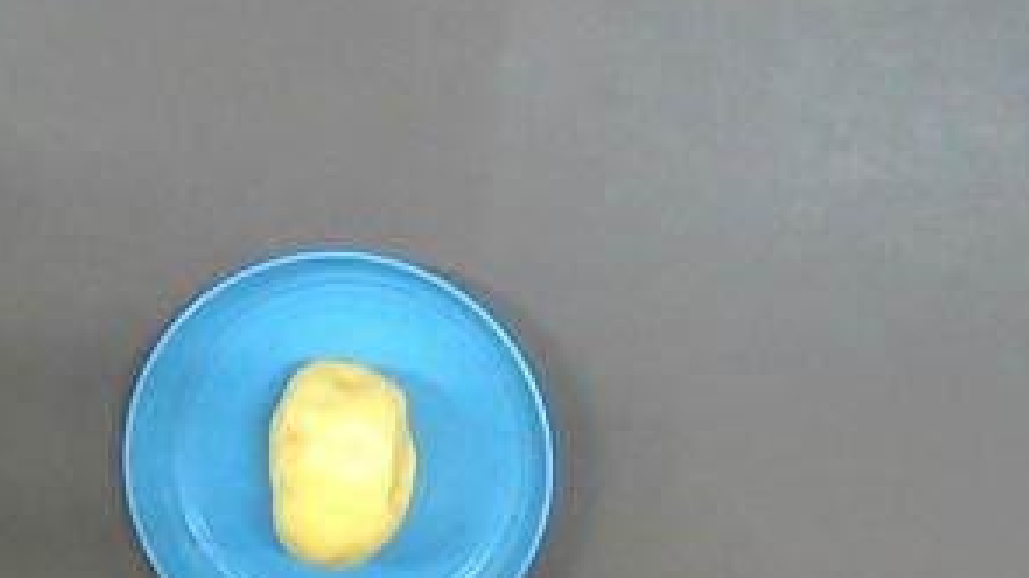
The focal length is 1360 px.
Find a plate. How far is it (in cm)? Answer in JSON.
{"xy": [201, 467], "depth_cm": 63.7}
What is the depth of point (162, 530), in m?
0.634
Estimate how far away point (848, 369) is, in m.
0.640
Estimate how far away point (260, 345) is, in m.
0.632
